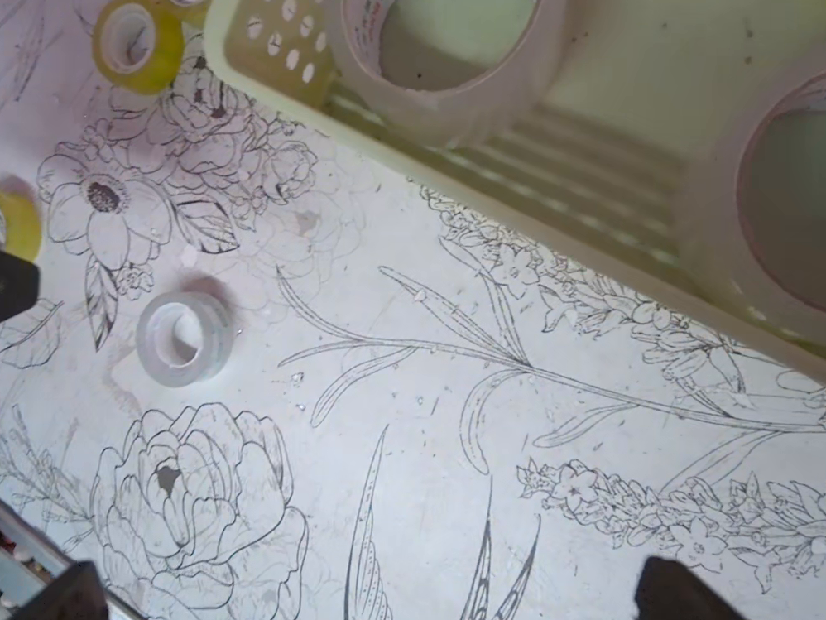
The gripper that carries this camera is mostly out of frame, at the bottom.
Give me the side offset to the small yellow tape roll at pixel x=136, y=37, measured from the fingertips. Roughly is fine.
left 134 mm

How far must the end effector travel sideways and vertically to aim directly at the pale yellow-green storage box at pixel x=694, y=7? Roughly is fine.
right 133 mm, then up 79 mm

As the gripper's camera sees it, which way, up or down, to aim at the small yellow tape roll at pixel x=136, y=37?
up

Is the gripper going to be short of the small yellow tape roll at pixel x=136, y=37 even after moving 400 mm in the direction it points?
nope

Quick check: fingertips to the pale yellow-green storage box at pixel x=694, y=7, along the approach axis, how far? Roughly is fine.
196 mm

